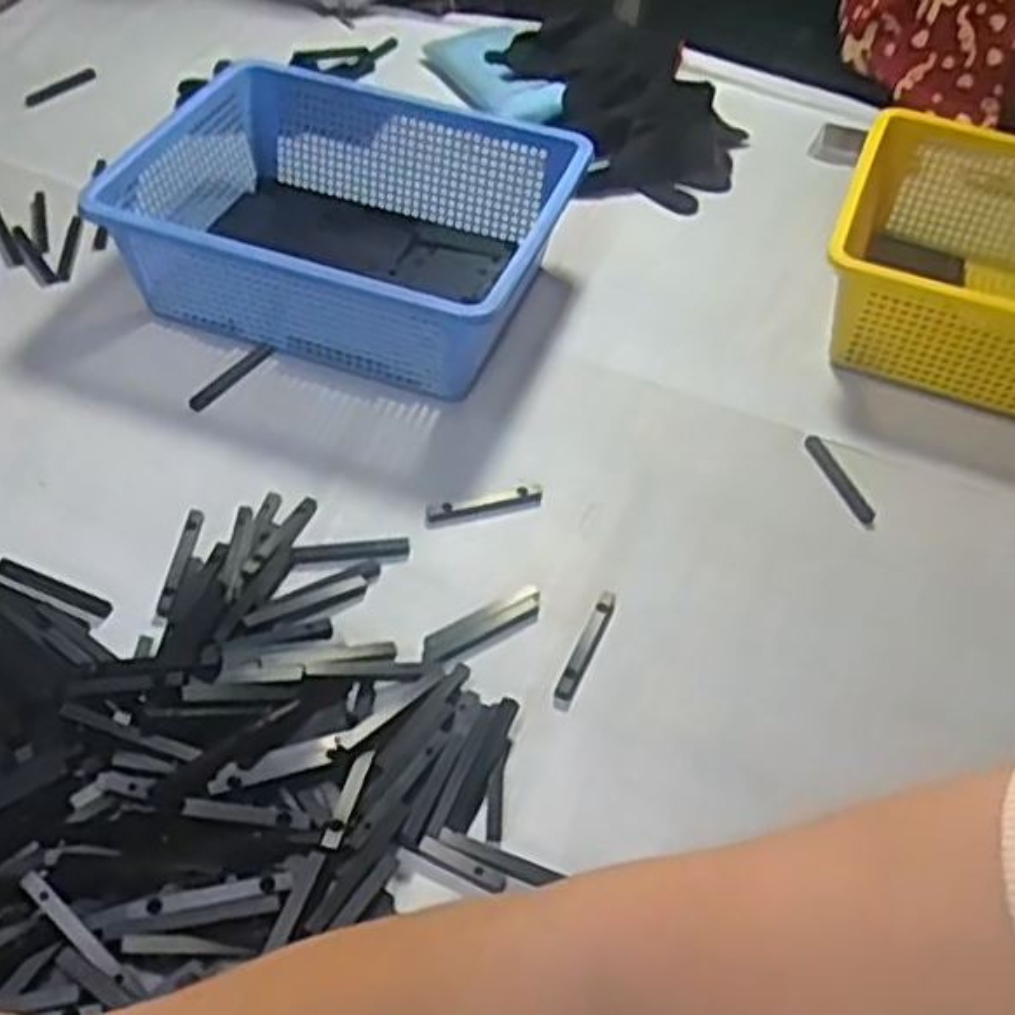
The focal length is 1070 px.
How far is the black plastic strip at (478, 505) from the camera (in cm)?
68.4
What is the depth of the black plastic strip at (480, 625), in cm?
62.2
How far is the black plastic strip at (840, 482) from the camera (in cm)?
71.2
